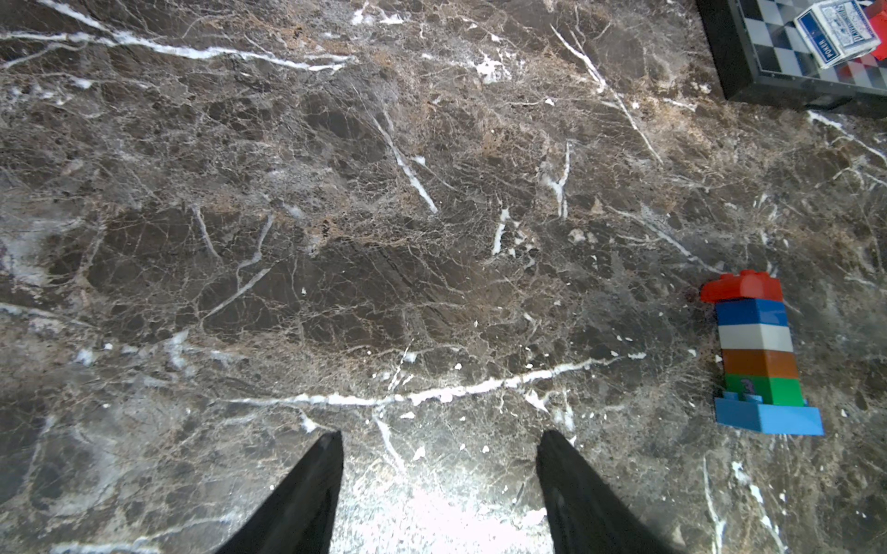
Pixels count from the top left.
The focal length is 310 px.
the green brick at (x=777, y=389) depth estimate: 239 mm
the green brick at (x=777, y=389) L/R: right
left or right the blue brick at (x=740, y=312): right
measured depth of the blue brick at (x=740, y=312): 263 mm
